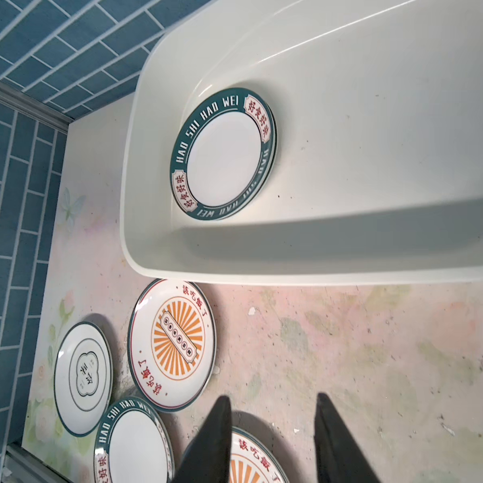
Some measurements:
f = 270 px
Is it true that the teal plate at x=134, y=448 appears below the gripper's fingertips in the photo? yes
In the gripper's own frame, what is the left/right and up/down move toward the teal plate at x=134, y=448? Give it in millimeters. left by 199 mm, down by 350 mm
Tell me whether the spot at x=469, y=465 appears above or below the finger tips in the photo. below
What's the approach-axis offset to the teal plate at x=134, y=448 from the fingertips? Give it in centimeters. 17.9 cm
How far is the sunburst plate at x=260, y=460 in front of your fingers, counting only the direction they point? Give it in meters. 0.119 m
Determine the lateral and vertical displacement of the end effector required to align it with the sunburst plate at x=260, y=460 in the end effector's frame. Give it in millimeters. left by 5 mm, down by 263 mm
